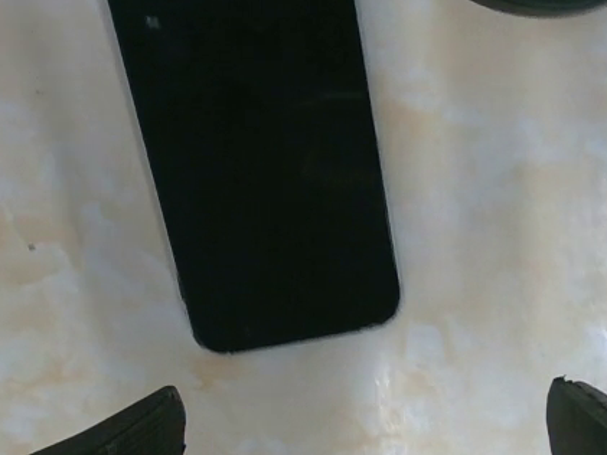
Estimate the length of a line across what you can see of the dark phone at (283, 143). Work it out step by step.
Physical span ≈ 6.9 cm
Edge pixels: (150, 164), (373, 129)
Span in the image = sqrt((373 - 150)^2 + (164 - 129)^2) = 226 px
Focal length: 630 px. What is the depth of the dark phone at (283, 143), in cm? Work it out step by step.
Depth = focal length * physical span / span in the image = 630 * 6.9 / 226 = 19.2 cm
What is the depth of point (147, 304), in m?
0.21
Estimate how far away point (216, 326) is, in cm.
20.5
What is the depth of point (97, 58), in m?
0.19
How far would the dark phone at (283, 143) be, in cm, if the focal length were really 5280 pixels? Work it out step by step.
Depth = focal length * physical span / span in the image = 5280 * 6.9 / 226 = 161.2 cm
